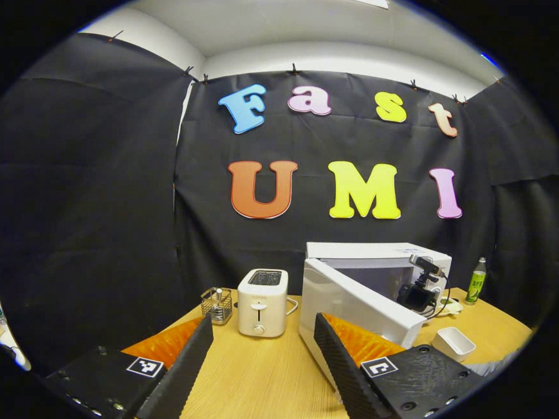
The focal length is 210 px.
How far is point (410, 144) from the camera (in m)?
0.793
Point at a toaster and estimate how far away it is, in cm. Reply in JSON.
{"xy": [262, 302], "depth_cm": 44.5}
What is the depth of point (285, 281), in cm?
52.1
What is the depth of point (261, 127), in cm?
91.6
